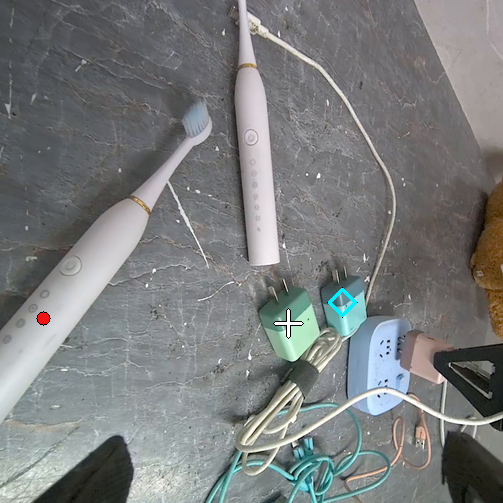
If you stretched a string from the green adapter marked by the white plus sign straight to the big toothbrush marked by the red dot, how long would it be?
Roughly 15.8 centimeters in a straight line.

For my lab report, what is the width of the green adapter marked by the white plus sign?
Around 4.5 centimeters across.

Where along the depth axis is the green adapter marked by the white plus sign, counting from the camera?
I'd estimate 25.8 centimeters.

